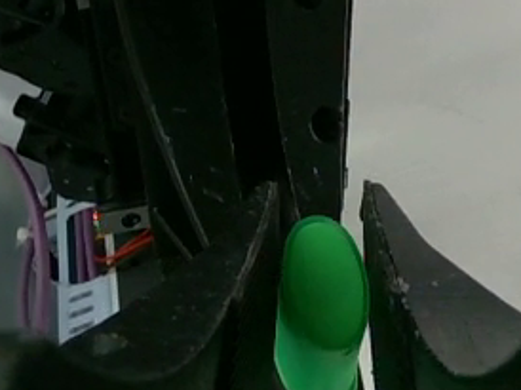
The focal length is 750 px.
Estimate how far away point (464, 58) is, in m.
0.521
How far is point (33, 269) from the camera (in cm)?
51.8
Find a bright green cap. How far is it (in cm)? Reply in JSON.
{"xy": [322, 293], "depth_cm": 12.7}
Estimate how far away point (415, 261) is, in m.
0.104
